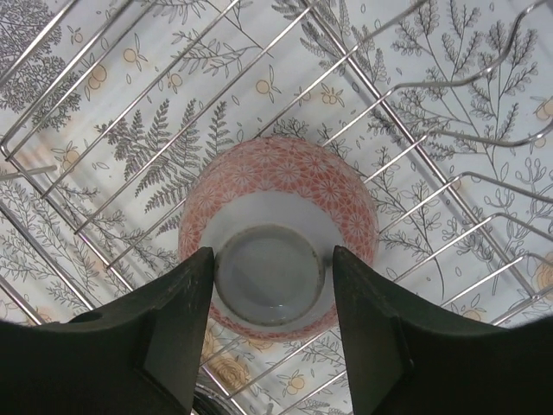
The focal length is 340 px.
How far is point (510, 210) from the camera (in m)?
0.213
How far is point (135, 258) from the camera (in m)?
0.243
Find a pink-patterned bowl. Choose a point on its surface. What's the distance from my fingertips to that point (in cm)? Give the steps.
Where the fingertips would meet: pixel (273, 255), depth ≈ 14.9 cm
Pink-patterned bowl: pixel (273, 205), depth ≈ 14.4 cm
Ahead = object depth - fingertip depth = 14.4 - 14.9 = -0.5 cm
Right of the fingertips ≈ 0.0 cm
Down from the fingertips ≈ -2.2 cm
Distance = √(ahead² + right² + down²) = √((-0.5)² + 0.0² + (-2.2)²) = 2.3 cm
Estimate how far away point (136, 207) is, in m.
0.235
